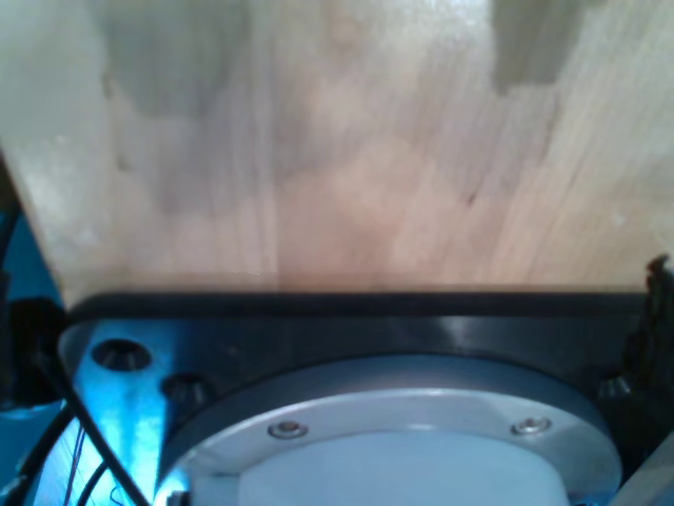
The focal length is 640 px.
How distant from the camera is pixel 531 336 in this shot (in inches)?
5.33

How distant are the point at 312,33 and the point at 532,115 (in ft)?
0.122

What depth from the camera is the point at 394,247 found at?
0.400ft

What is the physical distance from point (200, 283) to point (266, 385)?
0.084 ft

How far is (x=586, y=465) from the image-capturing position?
158 mm

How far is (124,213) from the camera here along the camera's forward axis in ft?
0.371

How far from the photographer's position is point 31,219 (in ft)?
0.372

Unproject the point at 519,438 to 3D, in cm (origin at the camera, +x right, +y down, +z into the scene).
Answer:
(4.2, 4.1, 14.6)

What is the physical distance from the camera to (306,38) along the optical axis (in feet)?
0.298

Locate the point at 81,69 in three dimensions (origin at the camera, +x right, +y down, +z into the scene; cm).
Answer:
(-3.6, -2.7, 9.3)

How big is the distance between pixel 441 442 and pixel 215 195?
0.071 m

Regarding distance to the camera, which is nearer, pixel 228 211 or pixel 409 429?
pixel 228 211

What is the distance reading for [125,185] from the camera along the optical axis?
108 millimetres

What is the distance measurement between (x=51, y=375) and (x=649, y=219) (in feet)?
0.408

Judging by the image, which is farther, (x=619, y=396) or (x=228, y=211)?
(x=619, y=396)

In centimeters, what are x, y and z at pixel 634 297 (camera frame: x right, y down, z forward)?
(6.3, 0.8, 13.5)

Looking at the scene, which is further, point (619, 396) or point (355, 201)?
point (619, 396)

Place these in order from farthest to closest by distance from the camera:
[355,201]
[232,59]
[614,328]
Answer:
[614,328] → [355,201] → [232,59]

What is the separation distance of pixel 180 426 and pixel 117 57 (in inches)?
3.33

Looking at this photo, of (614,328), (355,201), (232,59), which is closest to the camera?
(232,59)

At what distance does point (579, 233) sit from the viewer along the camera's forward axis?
122 mm

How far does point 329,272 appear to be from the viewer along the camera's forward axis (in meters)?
0.126

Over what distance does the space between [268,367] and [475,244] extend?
0.167 ft
